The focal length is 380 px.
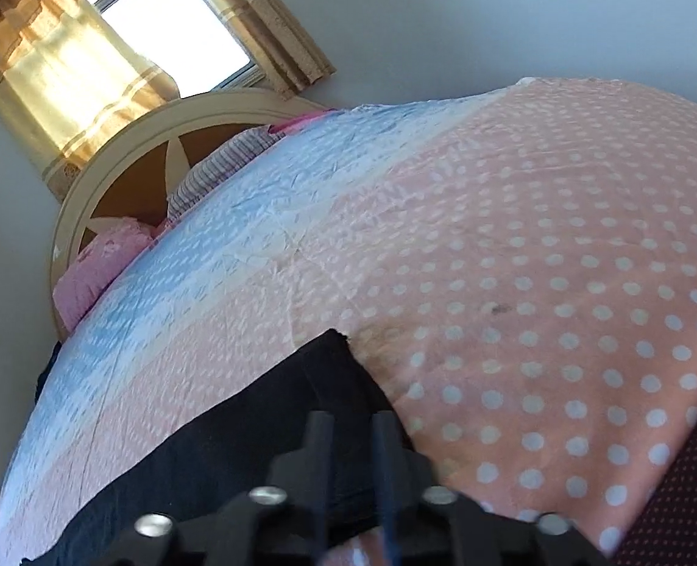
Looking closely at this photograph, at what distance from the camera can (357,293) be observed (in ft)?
0.921

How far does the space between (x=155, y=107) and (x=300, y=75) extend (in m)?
0.758

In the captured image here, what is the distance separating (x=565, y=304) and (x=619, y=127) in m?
0.218

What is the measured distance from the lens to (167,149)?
165.9cm

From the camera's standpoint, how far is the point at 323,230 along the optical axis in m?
0.446

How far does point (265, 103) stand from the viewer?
1732mm

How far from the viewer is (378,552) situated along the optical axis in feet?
0.468

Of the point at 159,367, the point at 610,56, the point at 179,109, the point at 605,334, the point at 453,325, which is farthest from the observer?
the point at 179,109

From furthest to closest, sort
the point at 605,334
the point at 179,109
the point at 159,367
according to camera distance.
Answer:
the point at 179,109 > the point at 159,367 > the point at 605,334

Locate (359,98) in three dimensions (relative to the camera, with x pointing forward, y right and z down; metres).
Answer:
(1.882, 0.061, -1.019)

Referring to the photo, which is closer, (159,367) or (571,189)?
(571,189)

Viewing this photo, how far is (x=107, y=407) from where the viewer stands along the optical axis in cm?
48.4

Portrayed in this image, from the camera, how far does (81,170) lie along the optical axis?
4.987ft

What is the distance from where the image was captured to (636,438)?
4.59 inches

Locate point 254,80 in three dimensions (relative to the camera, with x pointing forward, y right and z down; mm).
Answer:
(1706, -481, -1066)

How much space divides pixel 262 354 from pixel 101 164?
1857 millimetres

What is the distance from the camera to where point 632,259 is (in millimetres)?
172

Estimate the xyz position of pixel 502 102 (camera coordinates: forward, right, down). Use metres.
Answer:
(0.446, 0.210, -0.257)

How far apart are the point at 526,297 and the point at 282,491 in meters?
0.170

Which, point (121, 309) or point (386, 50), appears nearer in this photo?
point (121, 309)

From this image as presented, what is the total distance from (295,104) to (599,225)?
1.859 metres

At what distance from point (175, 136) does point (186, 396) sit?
1731 millimetres

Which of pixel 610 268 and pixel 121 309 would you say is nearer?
pixel 610 268
